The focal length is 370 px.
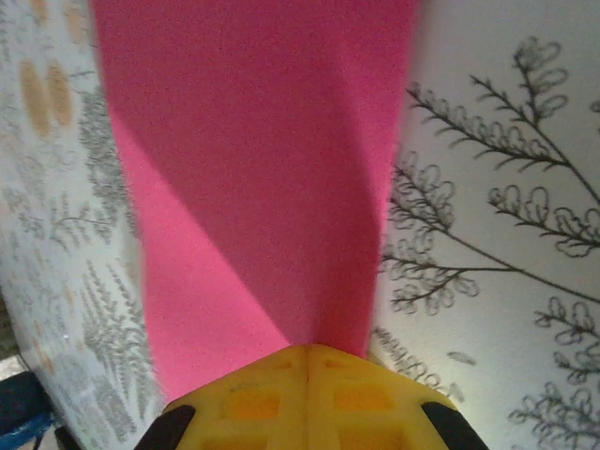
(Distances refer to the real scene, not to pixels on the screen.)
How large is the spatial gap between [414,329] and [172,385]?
125mm

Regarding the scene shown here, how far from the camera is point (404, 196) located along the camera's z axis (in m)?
0.069

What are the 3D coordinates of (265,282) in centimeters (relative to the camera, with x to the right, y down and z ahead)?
(-1.0, 1.6, 9.9)

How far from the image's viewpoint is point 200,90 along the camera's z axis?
10.1 cm

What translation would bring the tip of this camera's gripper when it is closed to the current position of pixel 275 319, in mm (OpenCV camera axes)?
(-9, -10, 7)

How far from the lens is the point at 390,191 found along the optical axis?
70mm

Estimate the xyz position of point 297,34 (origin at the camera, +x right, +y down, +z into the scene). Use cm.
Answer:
(-0.1, -4.0, 7.5)

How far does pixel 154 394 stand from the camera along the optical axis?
0.188 meters

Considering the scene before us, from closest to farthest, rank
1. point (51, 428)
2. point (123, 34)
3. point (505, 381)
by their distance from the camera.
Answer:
point (505, 381), point (123, 34), point (51, 428)

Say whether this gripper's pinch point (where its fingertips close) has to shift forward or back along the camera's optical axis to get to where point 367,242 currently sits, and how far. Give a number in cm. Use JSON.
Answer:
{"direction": "back", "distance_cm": 1.7}

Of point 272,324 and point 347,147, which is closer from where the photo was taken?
point 347,147

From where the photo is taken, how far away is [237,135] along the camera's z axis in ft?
0.314

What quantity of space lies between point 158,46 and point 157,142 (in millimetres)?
30

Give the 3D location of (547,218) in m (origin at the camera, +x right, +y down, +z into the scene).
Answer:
(0.037, -0.001, 0.054)

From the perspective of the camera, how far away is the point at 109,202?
0.537ft

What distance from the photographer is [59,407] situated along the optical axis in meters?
0.409

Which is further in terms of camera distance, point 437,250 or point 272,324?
point 272,324

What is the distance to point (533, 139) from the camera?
5.3cm

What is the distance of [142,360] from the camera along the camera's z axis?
7.38 inches

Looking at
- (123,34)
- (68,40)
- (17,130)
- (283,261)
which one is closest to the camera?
(283,261)

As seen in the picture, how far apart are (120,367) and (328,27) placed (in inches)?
8.74

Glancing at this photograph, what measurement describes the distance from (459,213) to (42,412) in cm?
57.3

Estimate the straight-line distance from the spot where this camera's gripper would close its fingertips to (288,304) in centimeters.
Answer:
1.6

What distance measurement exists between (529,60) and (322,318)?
0.213 ft

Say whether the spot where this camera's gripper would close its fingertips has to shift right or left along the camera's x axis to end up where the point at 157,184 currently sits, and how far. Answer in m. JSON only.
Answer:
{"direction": "left", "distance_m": 0.053}

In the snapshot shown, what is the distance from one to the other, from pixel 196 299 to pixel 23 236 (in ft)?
0.881
